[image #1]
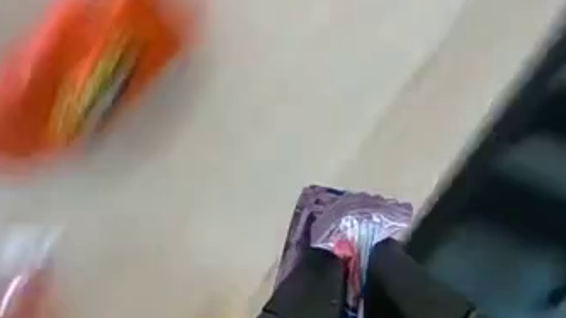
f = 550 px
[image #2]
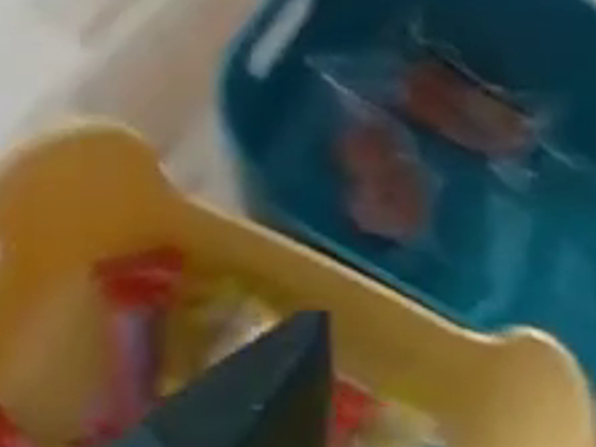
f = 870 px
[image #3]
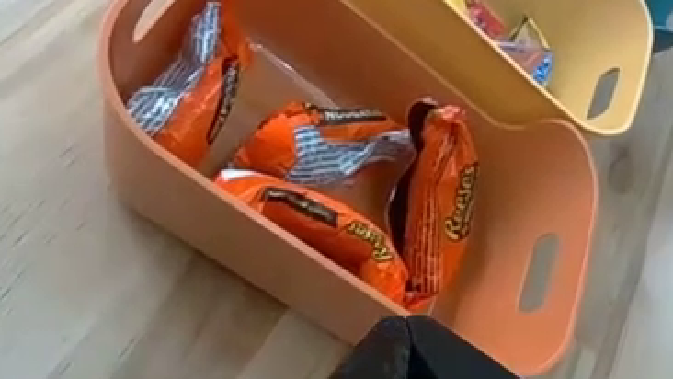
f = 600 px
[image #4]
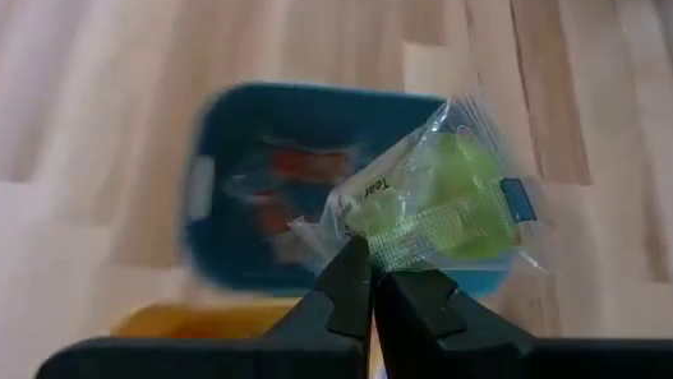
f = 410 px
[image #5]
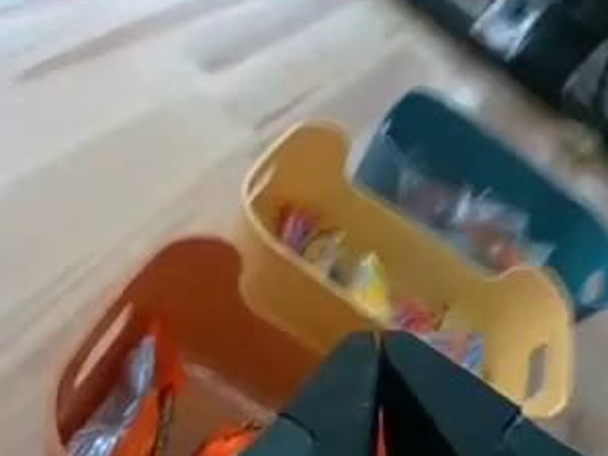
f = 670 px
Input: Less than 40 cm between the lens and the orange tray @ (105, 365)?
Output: Yes
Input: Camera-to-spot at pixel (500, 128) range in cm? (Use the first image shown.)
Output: Roughly 28.1 cm
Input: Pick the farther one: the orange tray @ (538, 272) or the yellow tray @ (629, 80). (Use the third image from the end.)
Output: The yellow tray
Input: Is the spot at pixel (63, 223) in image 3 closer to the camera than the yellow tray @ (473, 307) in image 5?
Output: Yes
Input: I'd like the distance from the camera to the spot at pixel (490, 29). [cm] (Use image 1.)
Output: Roughly 26.0 cm
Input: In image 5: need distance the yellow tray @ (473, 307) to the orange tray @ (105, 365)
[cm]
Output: Roughly 19.6 cm
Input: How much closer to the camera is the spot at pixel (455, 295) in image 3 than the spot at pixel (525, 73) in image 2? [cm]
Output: 5.0 cm
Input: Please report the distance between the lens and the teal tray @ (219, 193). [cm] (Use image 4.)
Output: Roughly 21.5 cm
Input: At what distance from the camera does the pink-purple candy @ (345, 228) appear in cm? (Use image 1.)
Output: Roughly 9.9 cm
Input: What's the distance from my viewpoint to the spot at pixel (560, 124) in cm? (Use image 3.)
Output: Roughly 21.8 cm
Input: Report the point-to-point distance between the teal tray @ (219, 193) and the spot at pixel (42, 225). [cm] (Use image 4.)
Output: Roughly 11.1 cm
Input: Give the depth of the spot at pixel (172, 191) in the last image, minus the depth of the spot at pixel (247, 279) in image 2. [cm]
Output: 8.4 cm
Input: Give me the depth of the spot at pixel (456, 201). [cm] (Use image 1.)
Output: Roughly 28.4 cm
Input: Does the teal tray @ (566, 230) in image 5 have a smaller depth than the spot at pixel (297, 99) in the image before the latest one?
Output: No
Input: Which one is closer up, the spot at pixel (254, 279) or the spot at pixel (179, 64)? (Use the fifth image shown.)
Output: The spot at pixel (254, 279)
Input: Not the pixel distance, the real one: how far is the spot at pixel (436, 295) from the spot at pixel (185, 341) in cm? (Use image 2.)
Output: Roughly 7.8 cm
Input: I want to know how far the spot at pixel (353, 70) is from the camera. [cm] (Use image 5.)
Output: Roughly 52.2 cm
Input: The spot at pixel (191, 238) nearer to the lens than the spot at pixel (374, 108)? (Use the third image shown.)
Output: Yes
